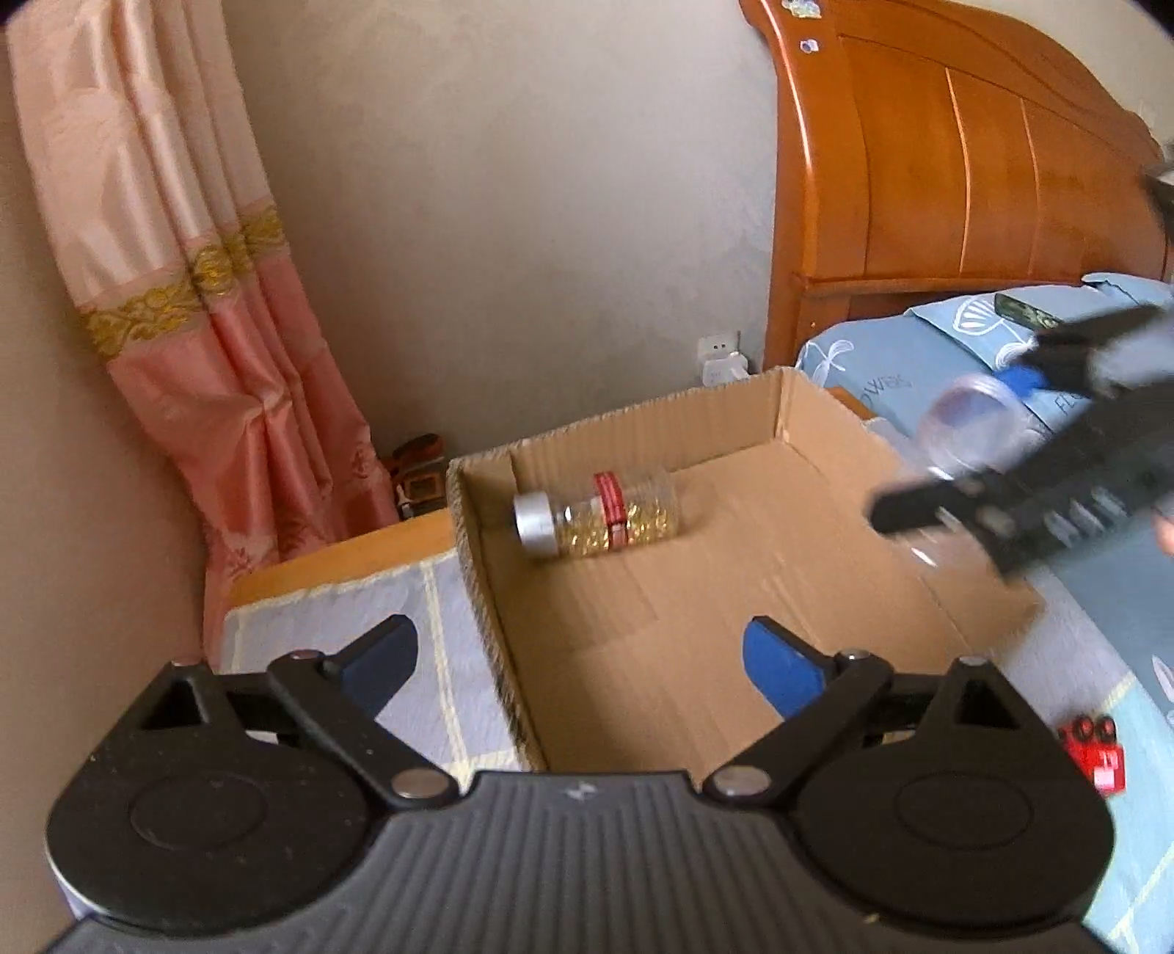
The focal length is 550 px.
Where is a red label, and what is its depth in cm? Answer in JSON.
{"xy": [605, 481], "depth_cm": 31.9}
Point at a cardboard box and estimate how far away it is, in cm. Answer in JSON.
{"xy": [617, 654], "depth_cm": 28.1}
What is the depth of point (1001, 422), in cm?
18.8
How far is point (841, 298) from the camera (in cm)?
73.5
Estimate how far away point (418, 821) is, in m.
0.052
